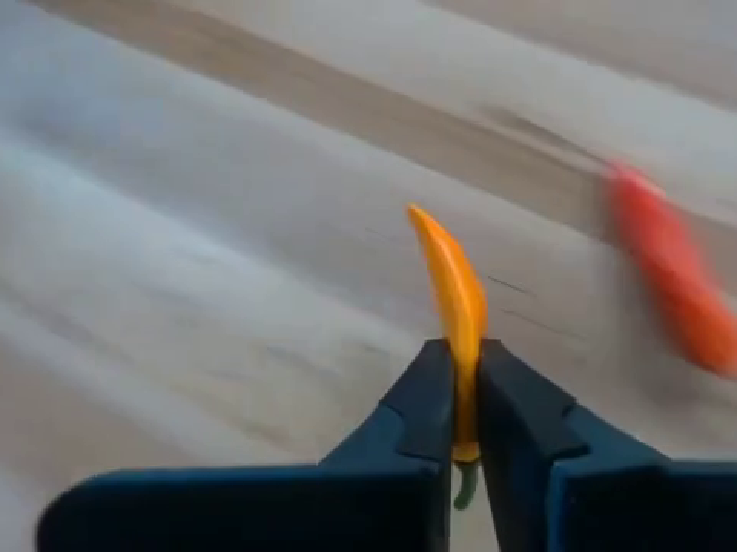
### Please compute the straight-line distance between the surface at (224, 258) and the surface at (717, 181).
I get 5.4 in.

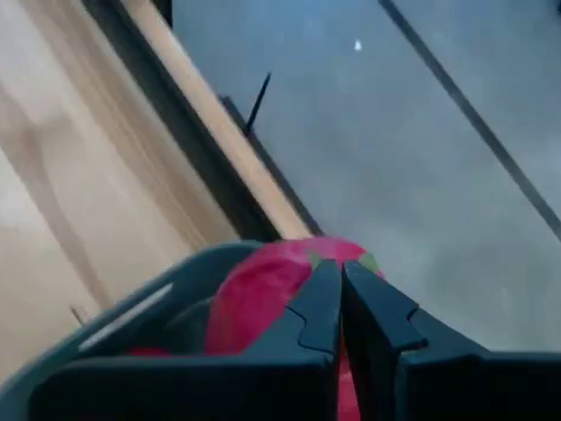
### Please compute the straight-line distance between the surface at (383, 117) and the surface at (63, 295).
I get 56.1 in.

